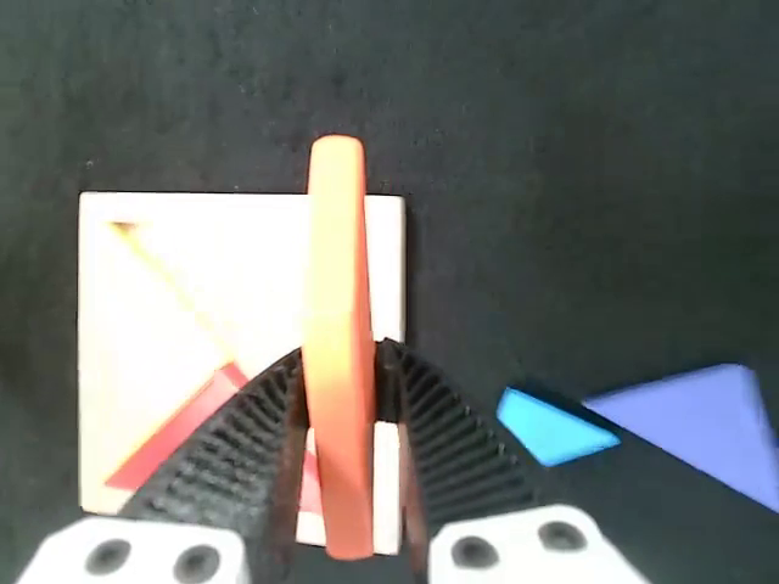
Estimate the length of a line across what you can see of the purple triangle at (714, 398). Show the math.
True size ≈ 3.3 cm
Endpoints: (681, 457), (733, 365)
Apparent size = sqrt((733 - 681)^2 + (457 - 365)^2) = 106 px
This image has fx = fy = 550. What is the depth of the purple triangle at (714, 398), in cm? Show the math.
Depth = focal length * true size / apparent size = 550 * 3.3 / 106 = 17.1 cm
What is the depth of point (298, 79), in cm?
20.1
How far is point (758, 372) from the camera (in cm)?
17.5
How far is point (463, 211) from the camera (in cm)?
19.1
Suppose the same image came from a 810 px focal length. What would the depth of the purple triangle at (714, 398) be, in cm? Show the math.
Depth = focal length * true size / apparent size = 810 * 3.3 / 106 = 25.2 cm
